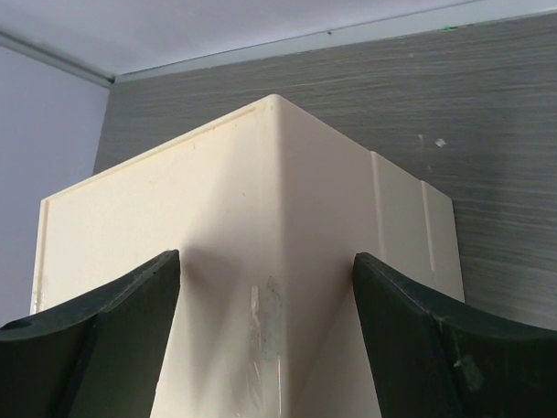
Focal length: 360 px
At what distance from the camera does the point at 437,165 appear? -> 32.1 cm
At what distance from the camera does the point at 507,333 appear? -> 6.2 cm
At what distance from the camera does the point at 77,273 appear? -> 20.6 cm
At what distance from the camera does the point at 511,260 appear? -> 27.7 cm
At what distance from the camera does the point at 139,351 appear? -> 10.4 cm
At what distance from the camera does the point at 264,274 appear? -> 11.7 cm
